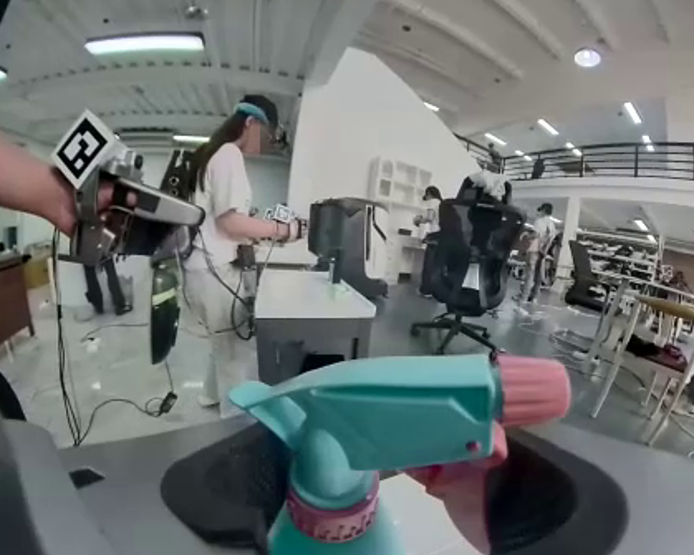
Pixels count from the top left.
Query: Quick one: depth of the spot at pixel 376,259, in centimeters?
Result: About 280.0 cm from the camera.
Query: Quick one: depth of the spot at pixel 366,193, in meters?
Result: About 3.704 m.
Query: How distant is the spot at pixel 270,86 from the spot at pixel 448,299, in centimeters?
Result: Roughly 337.7 cm.
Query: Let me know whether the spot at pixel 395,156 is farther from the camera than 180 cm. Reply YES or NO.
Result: YES
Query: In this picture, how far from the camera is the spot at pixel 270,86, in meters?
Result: Roughly 2.837 m from the viewpoint.
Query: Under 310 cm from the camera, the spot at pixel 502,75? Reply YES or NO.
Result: NO
